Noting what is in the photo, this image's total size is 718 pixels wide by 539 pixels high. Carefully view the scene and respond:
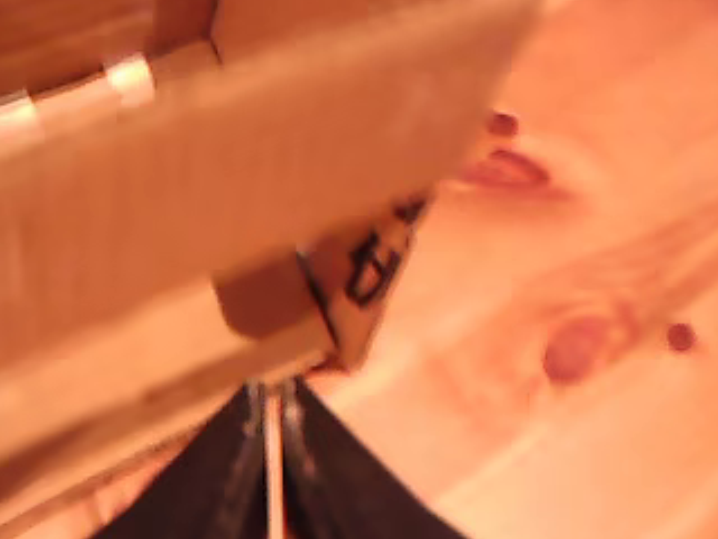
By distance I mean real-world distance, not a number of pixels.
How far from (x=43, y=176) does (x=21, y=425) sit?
150 millimetres

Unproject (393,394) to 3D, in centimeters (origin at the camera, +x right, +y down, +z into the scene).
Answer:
(1.1, 4.2, 35.0)

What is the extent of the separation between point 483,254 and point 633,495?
97mm

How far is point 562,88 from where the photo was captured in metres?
0.45

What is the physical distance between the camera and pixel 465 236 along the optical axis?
0.39 metres

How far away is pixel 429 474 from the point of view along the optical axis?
336 millimetres

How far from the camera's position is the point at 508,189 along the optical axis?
1.348ft

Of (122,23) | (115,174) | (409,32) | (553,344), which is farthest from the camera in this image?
(553,344)

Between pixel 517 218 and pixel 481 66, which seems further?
pixel 517 218

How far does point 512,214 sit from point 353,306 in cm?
10.3

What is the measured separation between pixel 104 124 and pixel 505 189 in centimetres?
26.2

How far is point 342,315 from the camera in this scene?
0.34 meters

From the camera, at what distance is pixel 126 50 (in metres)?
0.31

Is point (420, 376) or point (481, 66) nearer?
point (481, 66)

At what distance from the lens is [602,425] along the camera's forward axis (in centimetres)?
36.2

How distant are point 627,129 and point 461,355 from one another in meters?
0.14

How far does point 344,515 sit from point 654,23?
1.438 feet

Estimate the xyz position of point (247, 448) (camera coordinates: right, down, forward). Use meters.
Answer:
(-0.012, 0.019, 0.108)

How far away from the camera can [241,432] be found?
0.11 m

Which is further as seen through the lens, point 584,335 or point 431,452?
point 584,335

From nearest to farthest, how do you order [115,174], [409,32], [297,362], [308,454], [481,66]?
1. [308,454]
2. [115,174]
3. [409,32]
4. [481,66]
5. [297,362]

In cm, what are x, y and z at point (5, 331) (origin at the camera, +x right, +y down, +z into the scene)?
(-7.0, 1.3, 19.6)

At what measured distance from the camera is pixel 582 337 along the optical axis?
0.38 meters
